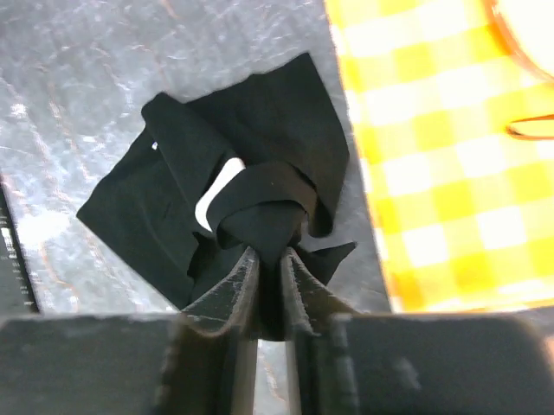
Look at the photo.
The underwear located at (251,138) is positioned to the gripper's left.
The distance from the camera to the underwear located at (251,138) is 24.8 cm.
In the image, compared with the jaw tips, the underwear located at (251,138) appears higher.
